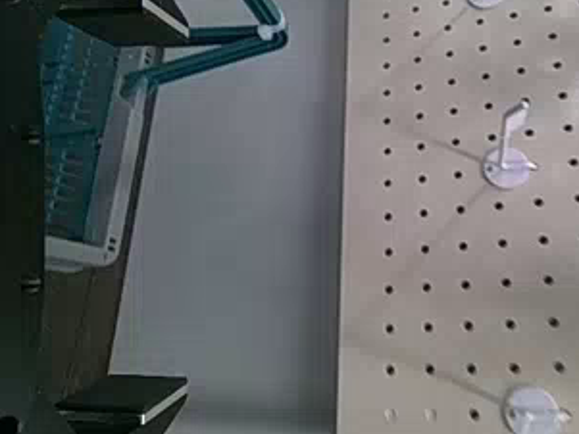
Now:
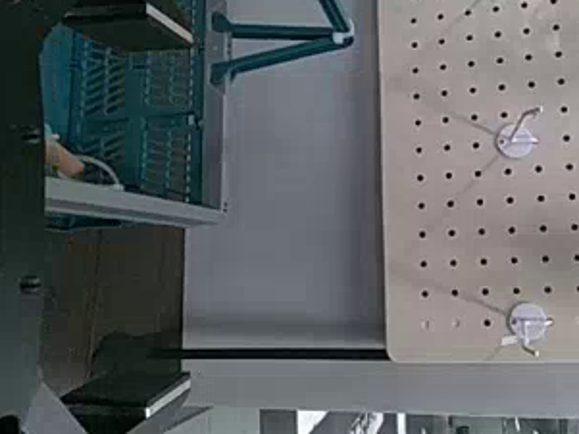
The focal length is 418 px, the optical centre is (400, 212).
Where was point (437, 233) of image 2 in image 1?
[408, 287]
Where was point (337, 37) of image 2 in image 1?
[264, 31]
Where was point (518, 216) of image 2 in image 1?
[514, 263]
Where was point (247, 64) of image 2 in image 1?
[162, 73]
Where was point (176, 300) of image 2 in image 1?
[96, 373]
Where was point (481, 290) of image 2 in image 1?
[466, 367]
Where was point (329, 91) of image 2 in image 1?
[295, 124]
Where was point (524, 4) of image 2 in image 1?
[513, 14]
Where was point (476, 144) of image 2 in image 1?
[458, 174]
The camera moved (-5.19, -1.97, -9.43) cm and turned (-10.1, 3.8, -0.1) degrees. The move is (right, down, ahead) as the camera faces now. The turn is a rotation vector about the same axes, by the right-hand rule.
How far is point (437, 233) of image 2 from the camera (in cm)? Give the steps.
Match in image 1: (408, 287)
Lens distortion: small
Corrected for the turn = (408, 287) rotated by (10.1, -3.8, 0.1) degrees = (380, 213)
Disparity in x = 380 - 437 = -57 px
Pixels from centre = 380 - 400 = -20 px
Depth = (focal length * move right - pixels from centre * move ahead) / disparity = (418 * (-5.19) - (-20) * (-9.43)) / (-57) = (-2169.42 - 188.6) / (-57) = -2358.02 / (-57) = 41.4 cm
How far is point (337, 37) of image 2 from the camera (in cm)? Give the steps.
Match in image 1: (264, 31)
Lens distortion: small
Corrected for the turn = (264, 31) rotated by (10.1, -3.8, 0.1) degrees = (217, -72)
Disparity in x = 217 - 337 = -120 px
Pixels from centre = 217 - 400 = -183 px
Depth = (focal length * move right - pixels from centre * move ahead) / disparity = (418 * (-5.19) - (-183) * (-9.43)) / (-120) = (-2169.42 - 1725.69) / (-120) = -3895.11 / (-120) = 32.5 cm
